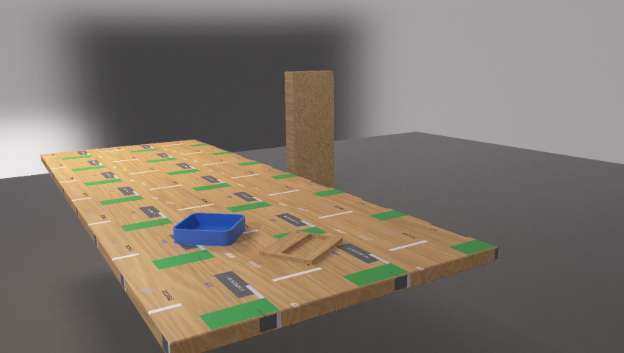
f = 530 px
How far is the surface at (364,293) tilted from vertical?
0°.
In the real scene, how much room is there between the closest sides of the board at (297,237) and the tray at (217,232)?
3.4 inches.
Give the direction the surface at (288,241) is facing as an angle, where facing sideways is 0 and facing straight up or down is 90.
89°.
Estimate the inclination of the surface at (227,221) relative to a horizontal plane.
90°.
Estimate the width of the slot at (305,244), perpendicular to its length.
1.8 inches.
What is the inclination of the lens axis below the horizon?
13°.
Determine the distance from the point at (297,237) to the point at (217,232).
6.6 inches.
